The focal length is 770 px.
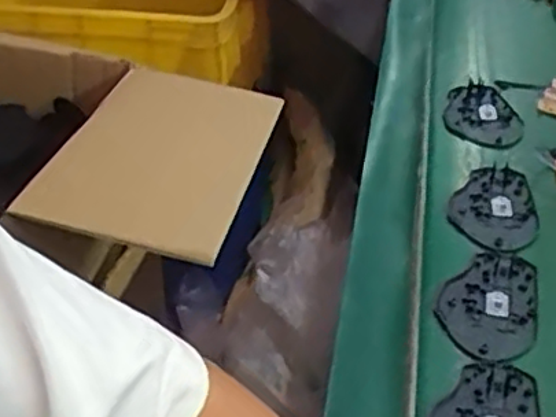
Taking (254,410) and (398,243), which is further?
(398,243)

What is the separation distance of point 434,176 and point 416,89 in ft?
0.498

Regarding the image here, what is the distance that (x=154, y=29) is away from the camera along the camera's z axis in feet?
4.087

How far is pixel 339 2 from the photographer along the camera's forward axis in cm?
129.0

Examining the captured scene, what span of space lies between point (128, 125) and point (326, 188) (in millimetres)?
587

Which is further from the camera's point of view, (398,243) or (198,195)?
(198,195)

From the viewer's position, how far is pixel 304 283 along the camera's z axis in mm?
1112

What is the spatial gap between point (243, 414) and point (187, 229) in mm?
511

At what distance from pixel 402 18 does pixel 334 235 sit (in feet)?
1.060

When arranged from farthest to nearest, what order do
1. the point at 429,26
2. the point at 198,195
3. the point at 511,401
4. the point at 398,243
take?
1. the point at 429,26
2. the point at 198,195
3. the point at 398,243
4. the point at 511,401

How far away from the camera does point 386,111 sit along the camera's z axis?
0.822m

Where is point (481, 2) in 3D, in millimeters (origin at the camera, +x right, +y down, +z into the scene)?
(295, -300, 1111)

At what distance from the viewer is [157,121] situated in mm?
933

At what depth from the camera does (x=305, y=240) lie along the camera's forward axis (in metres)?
1.129

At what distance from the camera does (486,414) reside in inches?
19.81

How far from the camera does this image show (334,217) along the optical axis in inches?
44.60

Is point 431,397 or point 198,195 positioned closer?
point 431,397

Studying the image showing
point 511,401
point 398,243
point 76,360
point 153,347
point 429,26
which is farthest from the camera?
point 429,26

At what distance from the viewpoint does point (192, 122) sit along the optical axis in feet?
3.051

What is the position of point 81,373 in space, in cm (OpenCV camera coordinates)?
(-8.4, 7.1, 33.8)

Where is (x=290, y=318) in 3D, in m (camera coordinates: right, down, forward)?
(0.016, 0.143, 1.003)

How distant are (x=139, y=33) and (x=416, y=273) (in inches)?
31.68

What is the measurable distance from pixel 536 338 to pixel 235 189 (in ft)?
1.442
